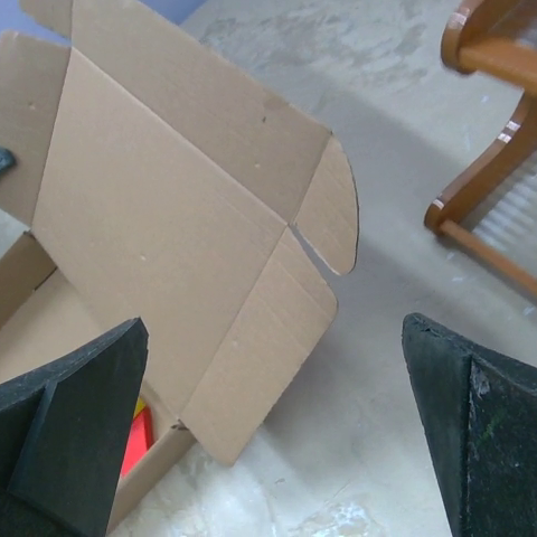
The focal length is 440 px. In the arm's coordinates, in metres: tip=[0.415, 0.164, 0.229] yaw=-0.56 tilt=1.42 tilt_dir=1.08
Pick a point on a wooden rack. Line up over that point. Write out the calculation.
Wooden rack: pixel (499, 38)
Going straight down, the gripper lands at: (398, 427)
Gap right in the image ≈ 0.108 m
Gap up in the image ≈ 0.161 m
Image right, in the arm's axes = (cos(yaw), sin(yaw)) = (cos(-0.56), sin(-0.56)) = (0.847, -0.531)
Image up, in the arm's axes = (-sin(yaw), cos(yaw)) = (0.531, 0.847)
Move = gap right · image right + gap up · image up = 0.108 · (0.847, -0.531) + 0.161 · (0.531, 0.847) = (0.177, 0.079) m
Target = tip + move = (0.415, 0.164) + (0.177, 0.079) = (0.592, 0.243) m
Length of the move = √(0.177² + 0.079²) = 0.194 m
Lined up before moving (within 0.02 m)? 0.194 ≥ 0.02, so no
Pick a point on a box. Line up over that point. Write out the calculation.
Box: pixel (167, 184)
Going straight down, the gripper lands at: (398, 427)
Gap right in the image ≈ -0.111 m
Gap up in the image ≈ 0.149 m
Image right, in the arm's axes = (cos(yaw), sin(yaw)) = (cos(-0.56), sin(-0.56)) = (0.847, -0.531)
Image up, in the arm's axes = (-sin(yaw), cos(yaw)) = (0.531, 0.847)
Move = gap right · image right + gap up · image up = -0.111 · (0.847, -0.531) + 0.149 · (0.531, 0.847) = (-0.015, 0.185) m
Target = tip + move = (0.415, 0.164) + (-0.015, 0.185) = (0.400, 0.349) m
Length of the move = √((-0.015)² + 0.185²) = 0.186 m
Lined up before moving (within 0.02 m)? 0.186 ≥ 0.02, so no
